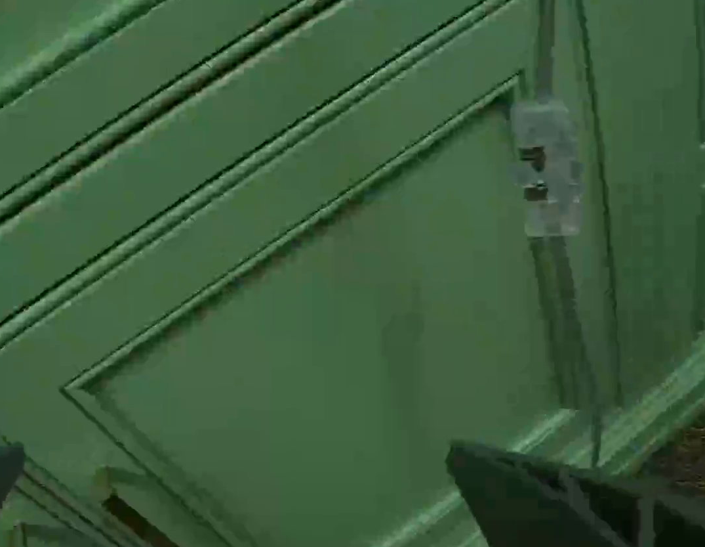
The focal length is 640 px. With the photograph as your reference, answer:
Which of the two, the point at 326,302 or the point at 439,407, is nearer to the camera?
the point at 326,302

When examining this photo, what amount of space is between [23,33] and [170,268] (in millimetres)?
129

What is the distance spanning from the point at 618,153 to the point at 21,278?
0.382 meters

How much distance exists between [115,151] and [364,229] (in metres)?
0.152

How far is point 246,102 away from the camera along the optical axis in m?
0.287

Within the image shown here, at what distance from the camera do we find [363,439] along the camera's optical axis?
0.468 metres

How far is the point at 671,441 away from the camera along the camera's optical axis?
2.308 ft

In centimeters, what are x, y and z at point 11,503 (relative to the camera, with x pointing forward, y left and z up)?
(32.1, 18.6, -13.0)

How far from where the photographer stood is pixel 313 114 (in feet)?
1.016

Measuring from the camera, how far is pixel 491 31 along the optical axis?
0.342 metres

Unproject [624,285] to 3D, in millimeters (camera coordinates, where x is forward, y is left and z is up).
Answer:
(533, -219, -10)

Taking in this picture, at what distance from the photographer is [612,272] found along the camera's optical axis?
514mm

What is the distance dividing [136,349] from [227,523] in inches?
6.95

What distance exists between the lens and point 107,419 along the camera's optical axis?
1.092 ft

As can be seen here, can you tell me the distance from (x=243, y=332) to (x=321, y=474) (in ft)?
0.523

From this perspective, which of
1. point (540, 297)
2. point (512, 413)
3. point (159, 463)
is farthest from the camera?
point (512, 413)

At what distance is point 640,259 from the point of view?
0.525 metres

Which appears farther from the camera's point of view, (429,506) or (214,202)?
(429,506)

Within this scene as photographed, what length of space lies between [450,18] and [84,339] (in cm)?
24.5

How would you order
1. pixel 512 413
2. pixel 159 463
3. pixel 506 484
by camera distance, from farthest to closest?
pixel 512 413, pixel 159 463, pixel 506 484

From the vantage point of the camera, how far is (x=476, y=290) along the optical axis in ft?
1.465

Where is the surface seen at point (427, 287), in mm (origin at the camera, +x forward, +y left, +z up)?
(420, -50, -9)

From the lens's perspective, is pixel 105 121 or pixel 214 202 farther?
pixel 214 202
